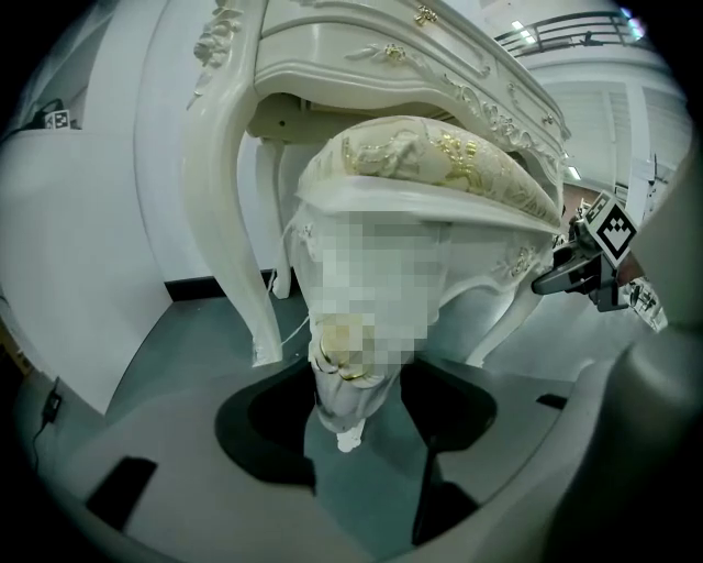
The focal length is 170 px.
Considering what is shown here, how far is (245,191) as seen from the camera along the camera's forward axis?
329mm

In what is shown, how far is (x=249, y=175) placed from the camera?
0.32m
